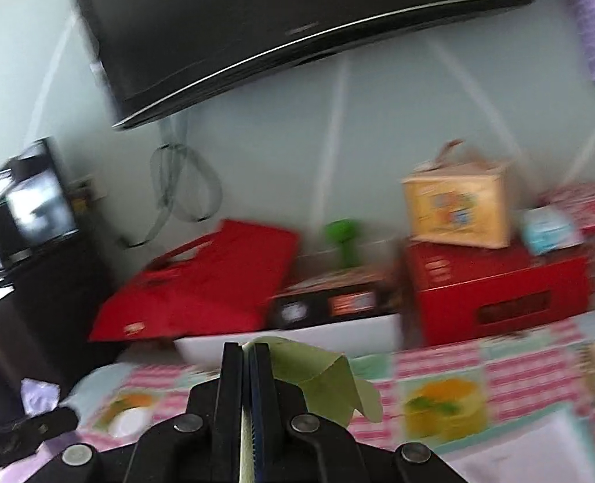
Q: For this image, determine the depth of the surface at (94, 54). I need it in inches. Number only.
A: 25.2
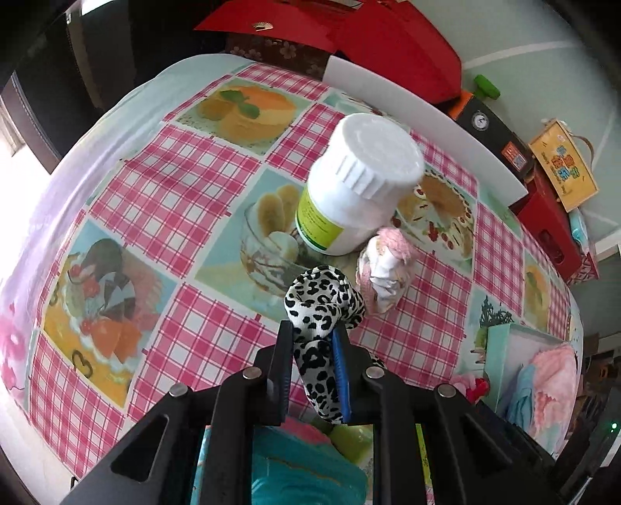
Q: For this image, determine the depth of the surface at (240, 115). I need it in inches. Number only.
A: 8.4
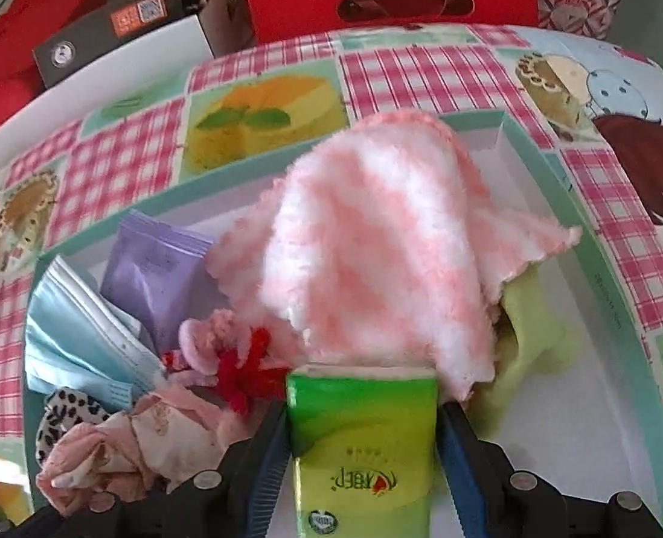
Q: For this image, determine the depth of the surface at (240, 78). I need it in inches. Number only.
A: 10.4
